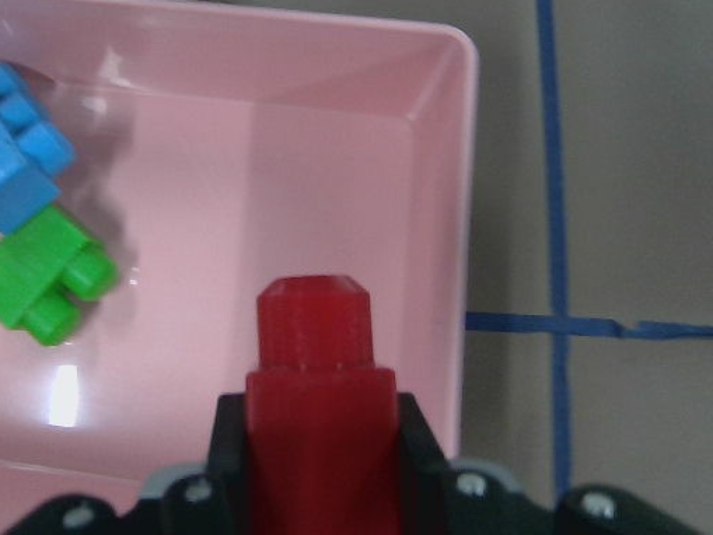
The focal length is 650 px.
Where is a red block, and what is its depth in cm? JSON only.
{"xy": [322, 409], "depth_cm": 13.0}
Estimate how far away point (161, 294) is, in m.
0.375
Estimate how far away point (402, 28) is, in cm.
29.0
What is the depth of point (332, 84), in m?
0.355
